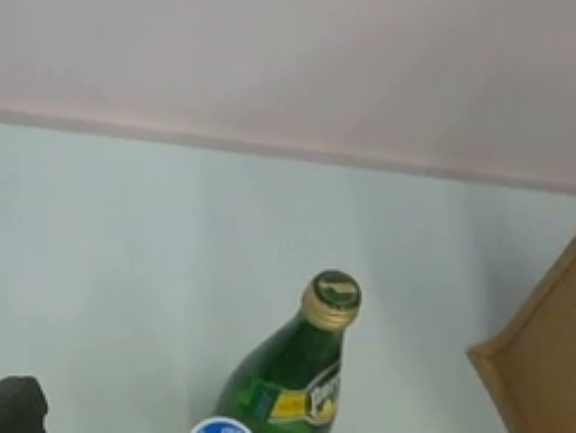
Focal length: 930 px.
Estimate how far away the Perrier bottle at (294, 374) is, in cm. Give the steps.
Physical span ≈ 5.6 cm
Endpoints: (262, 346), (337, 411)
Apparent span = √((337 - 262)² + (411 - 346)²) = 99 px
Depth = focal length × physical span / apparent span = 930 × 5.6 / 99 = 52.6 cm
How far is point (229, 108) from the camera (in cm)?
76.5
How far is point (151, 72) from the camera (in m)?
0.725
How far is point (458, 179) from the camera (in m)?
0.858
